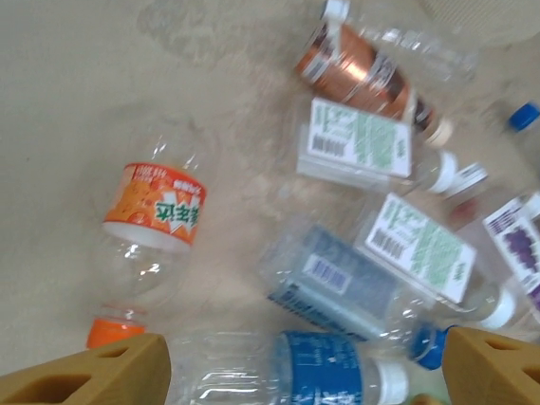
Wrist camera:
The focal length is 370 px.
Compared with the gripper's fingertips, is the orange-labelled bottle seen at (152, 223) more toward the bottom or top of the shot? Top.
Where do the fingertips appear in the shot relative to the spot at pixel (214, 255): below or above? Below.
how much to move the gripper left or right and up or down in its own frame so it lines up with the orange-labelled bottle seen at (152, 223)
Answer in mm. 90 mm left, 32 mm down.
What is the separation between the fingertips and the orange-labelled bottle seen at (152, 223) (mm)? 158 mm.
